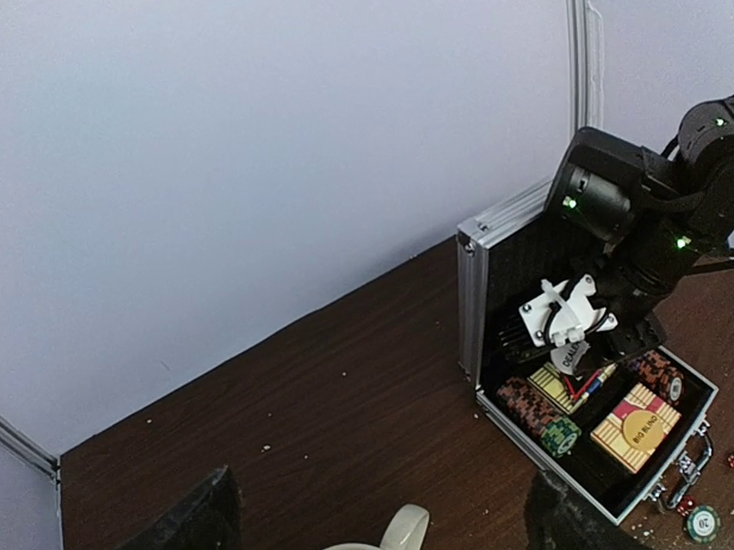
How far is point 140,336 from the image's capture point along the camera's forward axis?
0.500m

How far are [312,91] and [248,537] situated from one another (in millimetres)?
530

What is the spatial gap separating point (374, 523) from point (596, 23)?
86.7 cm

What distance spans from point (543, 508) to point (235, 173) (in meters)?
0.477

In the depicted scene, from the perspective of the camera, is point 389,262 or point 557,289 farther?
point 389,262

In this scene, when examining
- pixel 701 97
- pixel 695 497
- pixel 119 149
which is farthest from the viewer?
pixel 701 97

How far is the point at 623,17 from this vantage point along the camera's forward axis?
511 mm

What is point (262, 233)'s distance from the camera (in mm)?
527

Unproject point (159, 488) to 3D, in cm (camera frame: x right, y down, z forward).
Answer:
(-27.4, 27.5, 42.4)

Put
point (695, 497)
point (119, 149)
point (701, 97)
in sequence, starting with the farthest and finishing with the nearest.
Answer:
point (701, 97) > point (119, 149) > point (695, 497)

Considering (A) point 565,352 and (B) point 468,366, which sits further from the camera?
(B) point 468,366

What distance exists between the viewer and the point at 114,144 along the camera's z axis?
377mm

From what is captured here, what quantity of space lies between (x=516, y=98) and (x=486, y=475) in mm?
596

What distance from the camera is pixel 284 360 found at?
0.554m

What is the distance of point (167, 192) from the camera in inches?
17.15

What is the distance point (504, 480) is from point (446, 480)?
2.39 inches

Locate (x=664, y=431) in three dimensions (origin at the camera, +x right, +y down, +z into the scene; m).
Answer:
(0.304, 0.158, 0.310)

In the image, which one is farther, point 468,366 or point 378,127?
point 378,127

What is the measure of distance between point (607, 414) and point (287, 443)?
0.367 m

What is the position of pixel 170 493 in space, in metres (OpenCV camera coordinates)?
(-0.252, 0.275, 0.417)

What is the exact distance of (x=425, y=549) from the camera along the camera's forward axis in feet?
1.048

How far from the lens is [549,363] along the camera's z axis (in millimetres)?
417

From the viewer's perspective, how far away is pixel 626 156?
216 mm
